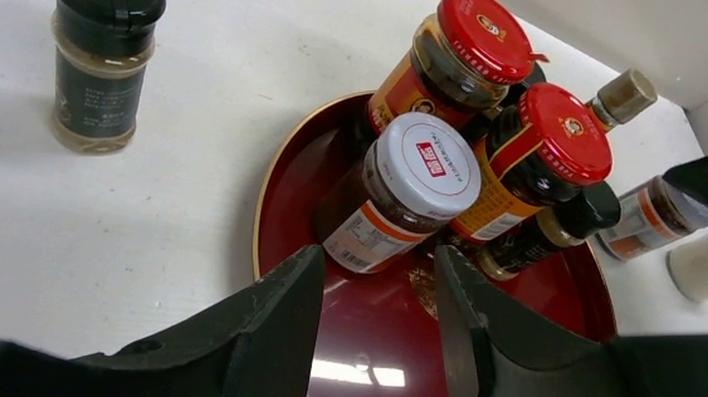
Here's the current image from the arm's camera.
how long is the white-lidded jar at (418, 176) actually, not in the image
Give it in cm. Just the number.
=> 10.6
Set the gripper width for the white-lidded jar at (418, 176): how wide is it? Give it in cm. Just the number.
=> 5.4
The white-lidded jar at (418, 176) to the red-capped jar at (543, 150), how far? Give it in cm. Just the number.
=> 6.8
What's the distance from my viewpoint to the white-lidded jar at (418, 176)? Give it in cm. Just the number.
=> 24.6
